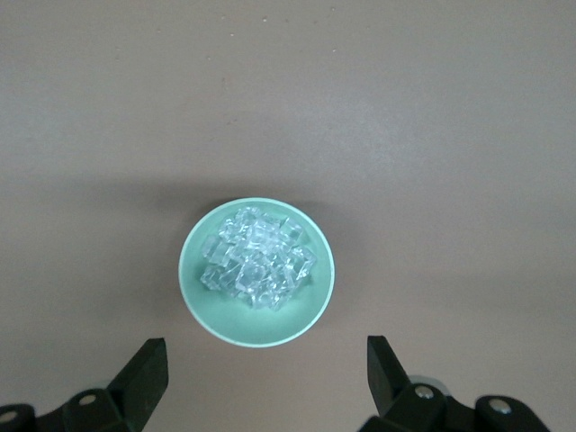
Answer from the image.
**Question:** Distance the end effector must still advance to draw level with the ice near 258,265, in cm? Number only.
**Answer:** 16.9

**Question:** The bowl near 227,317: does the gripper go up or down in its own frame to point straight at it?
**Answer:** down

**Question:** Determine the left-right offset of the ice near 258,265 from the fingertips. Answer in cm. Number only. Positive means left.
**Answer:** +1.7

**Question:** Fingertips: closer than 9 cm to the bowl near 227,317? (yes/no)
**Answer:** no

